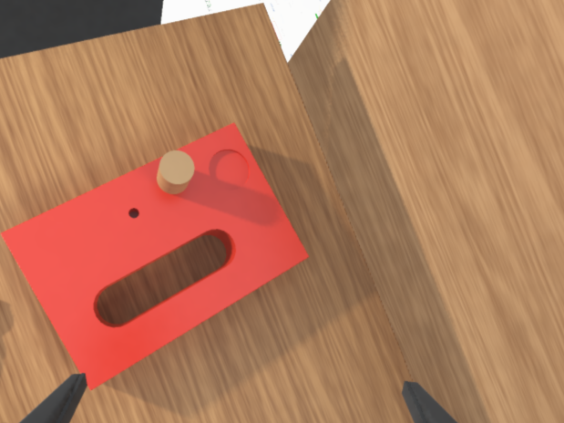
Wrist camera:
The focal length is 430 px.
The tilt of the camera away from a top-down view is 22 deg.
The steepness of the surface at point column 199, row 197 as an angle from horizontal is 0 deg.
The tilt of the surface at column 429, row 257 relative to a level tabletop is 90 deg.
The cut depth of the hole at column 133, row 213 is 14 mm.
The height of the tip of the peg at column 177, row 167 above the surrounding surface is 35 mm.
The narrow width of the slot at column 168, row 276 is 35 mm.
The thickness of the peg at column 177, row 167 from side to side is 27 mm.
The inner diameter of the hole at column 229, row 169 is 37 mm.
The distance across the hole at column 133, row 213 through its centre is 9 mm.
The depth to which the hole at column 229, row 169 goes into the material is 3 mm.
